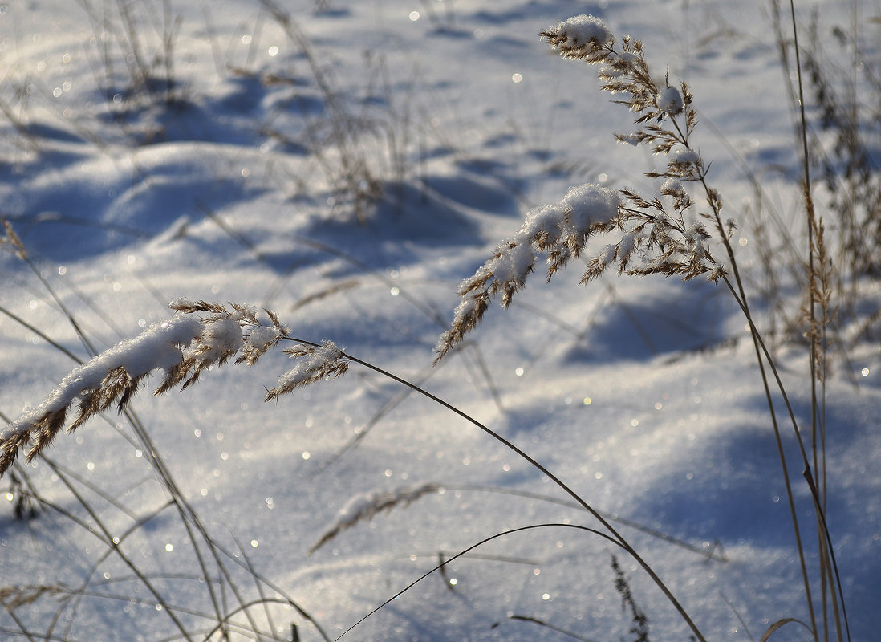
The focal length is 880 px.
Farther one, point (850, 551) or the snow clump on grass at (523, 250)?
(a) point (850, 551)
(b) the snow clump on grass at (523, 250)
(a)
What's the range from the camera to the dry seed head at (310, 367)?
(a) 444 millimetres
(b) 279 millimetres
(a)
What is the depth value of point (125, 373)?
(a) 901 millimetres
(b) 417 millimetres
(b)
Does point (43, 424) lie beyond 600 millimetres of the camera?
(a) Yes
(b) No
(b)
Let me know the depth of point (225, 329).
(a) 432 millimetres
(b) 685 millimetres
(a)
